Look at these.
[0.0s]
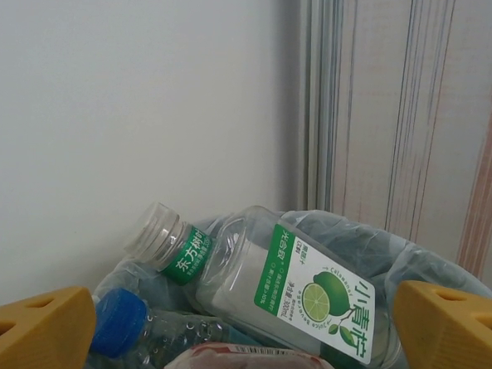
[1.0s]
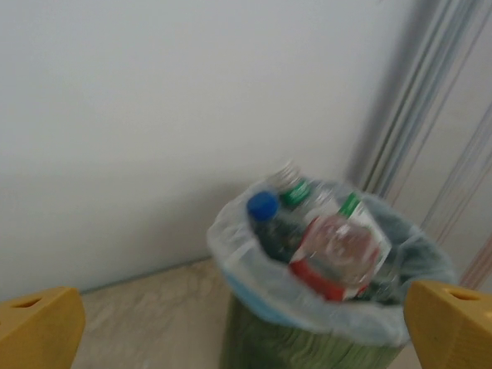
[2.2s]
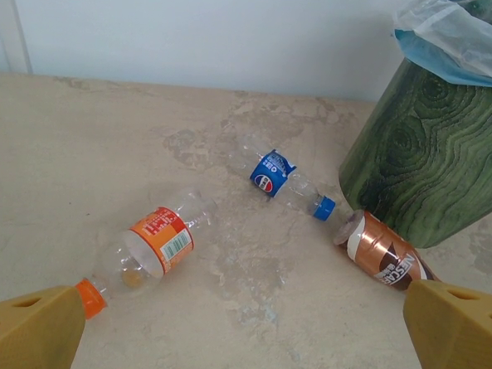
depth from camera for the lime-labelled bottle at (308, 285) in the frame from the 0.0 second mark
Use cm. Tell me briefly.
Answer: Depth: 19.7 cm.
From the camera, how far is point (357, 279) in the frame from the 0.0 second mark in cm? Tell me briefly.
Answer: The camera is 22.3 cm from point (357, 279) in the frame from the 0.0 second mark.
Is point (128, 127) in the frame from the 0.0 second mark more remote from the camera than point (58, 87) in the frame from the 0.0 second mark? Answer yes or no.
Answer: yes
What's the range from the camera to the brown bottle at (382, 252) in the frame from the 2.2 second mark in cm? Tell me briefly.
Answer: It's about 36.7 cm away.
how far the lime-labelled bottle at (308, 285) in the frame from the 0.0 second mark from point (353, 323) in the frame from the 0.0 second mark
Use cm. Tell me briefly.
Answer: My estimate is 4.0 cm.
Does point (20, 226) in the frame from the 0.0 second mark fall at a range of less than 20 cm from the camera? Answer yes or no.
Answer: no
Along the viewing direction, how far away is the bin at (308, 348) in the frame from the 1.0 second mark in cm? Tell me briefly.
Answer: It's 30.9 cm away.
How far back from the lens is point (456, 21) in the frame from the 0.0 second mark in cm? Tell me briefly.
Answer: Roughly 39.3 cm from the viewpoint.
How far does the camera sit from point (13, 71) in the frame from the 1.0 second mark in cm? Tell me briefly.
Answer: Somewhere near 34.0 cm.
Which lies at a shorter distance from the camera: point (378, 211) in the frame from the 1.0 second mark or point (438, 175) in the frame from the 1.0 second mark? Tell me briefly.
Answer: It looks like point (378, 211) in the frame from the 1.0 second mark is nearer.
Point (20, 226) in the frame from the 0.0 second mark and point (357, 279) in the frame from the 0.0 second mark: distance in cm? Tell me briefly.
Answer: It comes to 30.9 cm.
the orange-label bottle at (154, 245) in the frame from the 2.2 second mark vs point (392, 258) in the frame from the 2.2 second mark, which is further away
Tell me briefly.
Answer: Point (392, 258) in the frame from the 2.2 second mark is further away.
